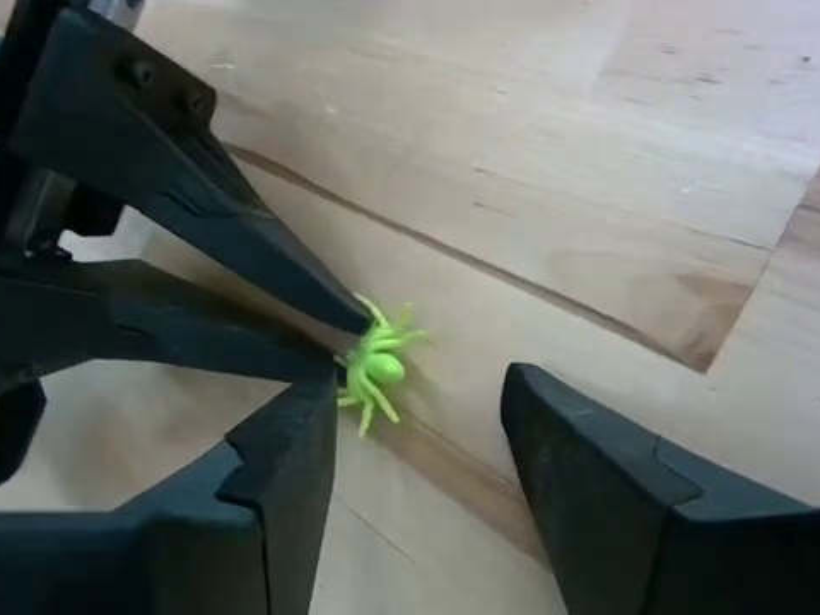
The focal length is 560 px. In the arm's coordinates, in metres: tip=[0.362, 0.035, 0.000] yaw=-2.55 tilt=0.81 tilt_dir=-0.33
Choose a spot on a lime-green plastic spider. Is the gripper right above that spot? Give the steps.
Lime-green plastic spider: at (380, 366)
Where the gripper would land: (458, 404)
Error right in the image ≈ -0.016 m
Error up in the image ≈ 0.008 m
Image right, in the arm's axes = (cos(yaw), sin(yaw)) = (cos(-2.55), sin(-2.55)) = (-0.830, -0.558)
Image up, in the arm's axes = (-sin(yaw), cos(yaw)) = (0.558, -0.830)
Move = error right × image right + error up × image up = -0.016 × (-0.830, -0.558) + 0.008 × (0.558, -0.830) = (0.018, 0.002) m
Goal = tip + move = (0.362, 0.035) + (0.018, 0.002) = (0.380, 0.037) m
Length of the move = √(0.018² + 0.002²) = 0.018 m
Lined up (within 0.02 m)? 0.018 < 0.02, so yes
